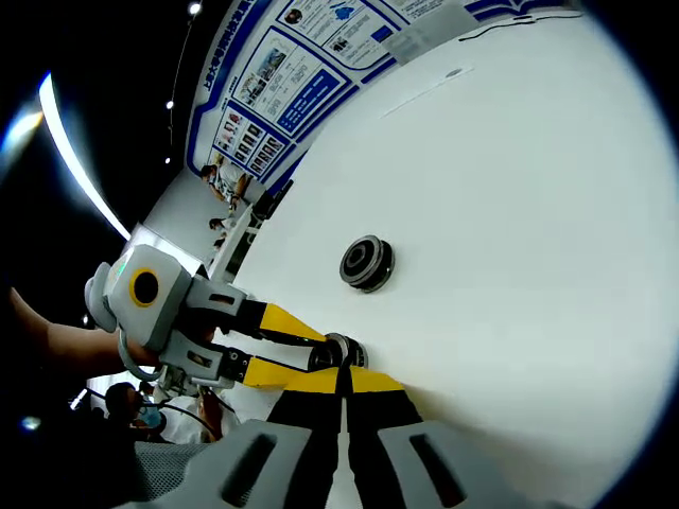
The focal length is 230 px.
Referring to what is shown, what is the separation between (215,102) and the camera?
2.062 metres

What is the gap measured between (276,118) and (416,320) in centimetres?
289.3

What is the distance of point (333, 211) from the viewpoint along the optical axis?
0.993ft

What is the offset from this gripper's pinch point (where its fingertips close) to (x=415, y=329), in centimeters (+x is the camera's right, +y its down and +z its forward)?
(3.8, -2.3, -0.3)

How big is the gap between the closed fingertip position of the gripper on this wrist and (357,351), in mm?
11

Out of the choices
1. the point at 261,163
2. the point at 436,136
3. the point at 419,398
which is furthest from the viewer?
the point at 261,163

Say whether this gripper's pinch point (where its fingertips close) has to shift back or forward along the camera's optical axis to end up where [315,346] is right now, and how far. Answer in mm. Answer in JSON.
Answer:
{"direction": "forward", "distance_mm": 21}

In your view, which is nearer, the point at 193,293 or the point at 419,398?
the point at 419,398

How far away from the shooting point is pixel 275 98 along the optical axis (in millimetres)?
1953

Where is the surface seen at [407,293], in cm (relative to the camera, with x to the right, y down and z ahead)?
(4.2, 2.0, 14.1)

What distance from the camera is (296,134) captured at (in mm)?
2404

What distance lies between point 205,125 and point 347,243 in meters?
3.709

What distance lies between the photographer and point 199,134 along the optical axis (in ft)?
8.664

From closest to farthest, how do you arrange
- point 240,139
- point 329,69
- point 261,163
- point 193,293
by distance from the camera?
point 193,293, point 329,69, point 240,139, point 261,163

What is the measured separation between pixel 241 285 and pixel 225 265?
1.518m

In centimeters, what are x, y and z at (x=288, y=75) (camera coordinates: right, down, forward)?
(-57.6, -193.0, 166.6)

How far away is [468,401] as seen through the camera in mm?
77

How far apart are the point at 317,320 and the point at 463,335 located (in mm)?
134

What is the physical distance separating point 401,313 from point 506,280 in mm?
68

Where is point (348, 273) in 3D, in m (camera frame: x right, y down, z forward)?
(0.004, 0.008, 0.170)

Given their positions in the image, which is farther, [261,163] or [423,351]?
[261,163]

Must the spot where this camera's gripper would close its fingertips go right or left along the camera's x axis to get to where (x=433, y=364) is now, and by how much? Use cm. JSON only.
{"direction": "right", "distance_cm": 4.3}

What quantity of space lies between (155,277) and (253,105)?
2920mm

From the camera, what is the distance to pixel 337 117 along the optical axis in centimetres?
87.3

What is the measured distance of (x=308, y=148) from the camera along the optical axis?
2585 millimetres

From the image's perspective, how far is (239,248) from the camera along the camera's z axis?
6.911 feet
